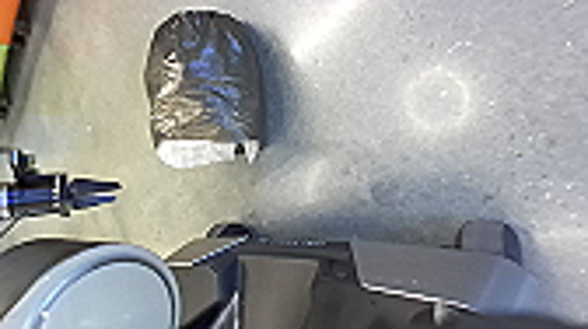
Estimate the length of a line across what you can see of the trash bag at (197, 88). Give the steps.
Physical size ≈ 23.3 cm
Opposite edges: (149, 92), (257, 84)
Apparent size = √((257 - 149)² + (92 - 84)²) = 108 px
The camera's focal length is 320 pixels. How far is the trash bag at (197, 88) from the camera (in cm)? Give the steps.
Distance = focal length × physical size / apparent size = 320 × 23.3 / 108 = 69.0 cm
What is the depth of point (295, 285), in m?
0.498
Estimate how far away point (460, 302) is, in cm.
31.8
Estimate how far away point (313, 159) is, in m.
0.714
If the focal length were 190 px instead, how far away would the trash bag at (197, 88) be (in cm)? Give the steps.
Distance = focal length × physical size / apparent size = 190 × 23.3 / 108 = 41.0 cm
